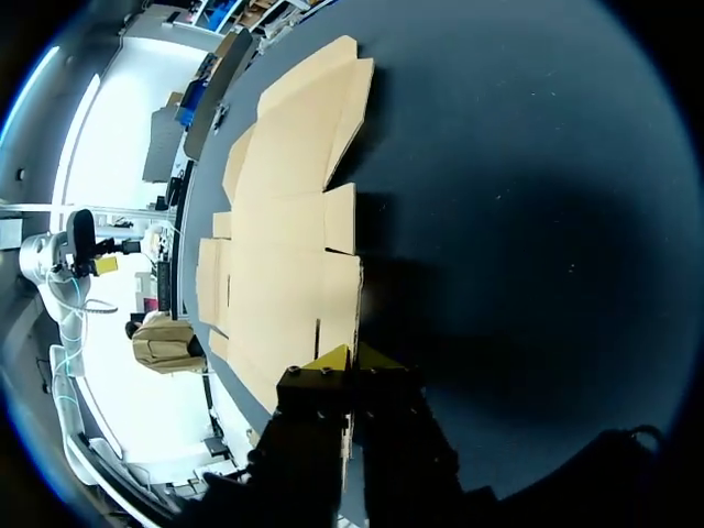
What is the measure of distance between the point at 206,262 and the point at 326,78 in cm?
29.3

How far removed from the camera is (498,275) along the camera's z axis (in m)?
0.091

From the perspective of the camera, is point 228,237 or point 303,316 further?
point 228,237

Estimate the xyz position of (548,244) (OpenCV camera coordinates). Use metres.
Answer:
(0.085, -0.009, 0.075)

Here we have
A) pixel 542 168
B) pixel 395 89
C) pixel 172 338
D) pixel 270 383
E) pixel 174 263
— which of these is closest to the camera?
pixel 542 168

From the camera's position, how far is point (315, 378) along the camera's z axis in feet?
0.244

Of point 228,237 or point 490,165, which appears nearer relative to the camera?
point 490,165

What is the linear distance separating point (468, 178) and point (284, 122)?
7.67 inches

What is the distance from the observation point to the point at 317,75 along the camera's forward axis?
178 millimetres

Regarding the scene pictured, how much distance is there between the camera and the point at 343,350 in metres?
0.101

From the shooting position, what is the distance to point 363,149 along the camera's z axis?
0.143m

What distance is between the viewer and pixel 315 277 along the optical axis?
15.2cm

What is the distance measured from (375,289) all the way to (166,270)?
149.8cm

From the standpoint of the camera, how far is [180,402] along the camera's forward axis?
2.656 m

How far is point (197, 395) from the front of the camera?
9.516 feet

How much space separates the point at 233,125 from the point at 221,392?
3498mm

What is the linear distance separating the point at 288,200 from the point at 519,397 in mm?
205

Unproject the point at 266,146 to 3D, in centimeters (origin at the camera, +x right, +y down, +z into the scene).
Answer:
(-9.7, -13.0, 21.9)

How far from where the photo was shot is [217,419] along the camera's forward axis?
3.005 m

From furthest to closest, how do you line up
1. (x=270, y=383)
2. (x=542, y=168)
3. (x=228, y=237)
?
(x=228, y=237), (x=270, y=383), (x=542, y=168)

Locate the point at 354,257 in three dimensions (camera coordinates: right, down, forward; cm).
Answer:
(0.0, -0.4, 12.8)

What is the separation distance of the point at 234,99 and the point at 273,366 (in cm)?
59.2
